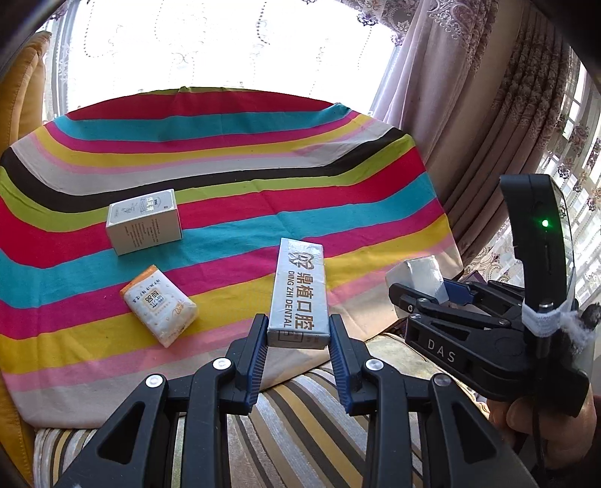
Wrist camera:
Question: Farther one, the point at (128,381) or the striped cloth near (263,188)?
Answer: the striped cloth near (263,188)

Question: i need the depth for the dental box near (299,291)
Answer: 5.0 inches

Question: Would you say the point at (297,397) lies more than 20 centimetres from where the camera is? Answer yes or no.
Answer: no

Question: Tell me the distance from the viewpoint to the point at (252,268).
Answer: 11.1 inches

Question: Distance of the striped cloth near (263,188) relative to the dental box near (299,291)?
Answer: 12.8 inches

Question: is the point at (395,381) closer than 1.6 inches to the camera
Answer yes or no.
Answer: no

